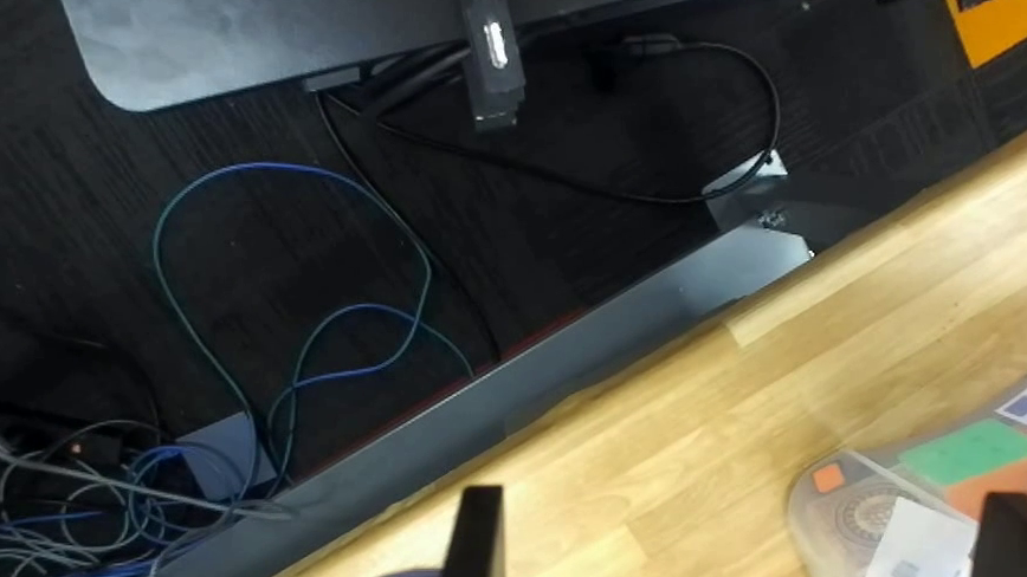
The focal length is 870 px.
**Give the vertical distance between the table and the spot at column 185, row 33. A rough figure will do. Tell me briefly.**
It's 4 cm up.

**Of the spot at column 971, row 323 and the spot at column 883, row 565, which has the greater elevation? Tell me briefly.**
The spot at column 883, row 565 is higher.

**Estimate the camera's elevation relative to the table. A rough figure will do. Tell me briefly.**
The camera is at 45 cm.

